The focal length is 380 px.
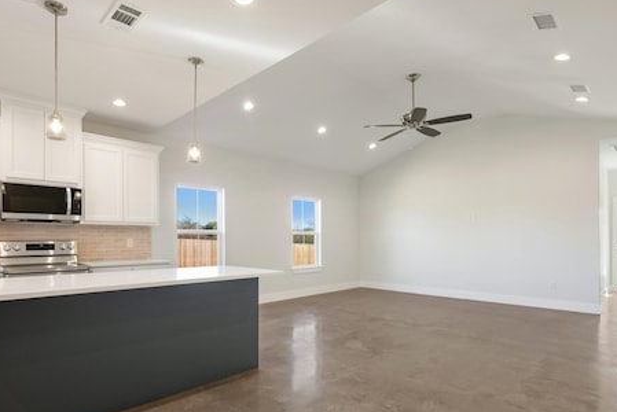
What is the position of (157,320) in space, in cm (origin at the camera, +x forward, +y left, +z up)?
(278, 119, -90)

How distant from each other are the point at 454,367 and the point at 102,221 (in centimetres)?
424

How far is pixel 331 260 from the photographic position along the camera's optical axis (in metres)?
8.61

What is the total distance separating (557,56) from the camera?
421cm

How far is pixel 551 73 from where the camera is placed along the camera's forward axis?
4.73m

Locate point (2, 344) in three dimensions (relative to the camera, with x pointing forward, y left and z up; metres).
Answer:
(2.04, 1.86, -0.83)

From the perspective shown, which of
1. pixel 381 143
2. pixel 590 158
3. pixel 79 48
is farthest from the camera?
pixel 381 143

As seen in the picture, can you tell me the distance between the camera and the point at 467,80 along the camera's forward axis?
17.8ft

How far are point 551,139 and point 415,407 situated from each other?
5.97 m

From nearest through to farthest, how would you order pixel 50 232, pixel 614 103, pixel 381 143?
pixel 50 232 < pixel 614 103 < pixel 381 143

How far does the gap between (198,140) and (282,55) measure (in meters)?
3.26

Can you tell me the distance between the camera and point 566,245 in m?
6.78

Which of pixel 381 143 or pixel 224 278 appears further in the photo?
pixel 381 143

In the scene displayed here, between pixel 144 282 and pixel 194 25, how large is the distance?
1.89 m

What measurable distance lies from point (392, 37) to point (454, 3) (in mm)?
819

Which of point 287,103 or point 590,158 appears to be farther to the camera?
point 590,158

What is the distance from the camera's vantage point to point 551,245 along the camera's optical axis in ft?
22.7

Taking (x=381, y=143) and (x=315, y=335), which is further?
(x=381, y=143)

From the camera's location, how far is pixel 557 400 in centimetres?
305

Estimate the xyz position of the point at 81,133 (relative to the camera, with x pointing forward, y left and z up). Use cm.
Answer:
(425, 267, 84)

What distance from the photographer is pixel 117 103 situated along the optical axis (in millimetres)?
4187

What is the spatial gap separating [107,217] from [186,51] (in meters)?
2.43

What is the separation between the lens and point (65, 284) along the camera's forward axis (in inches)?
90.9
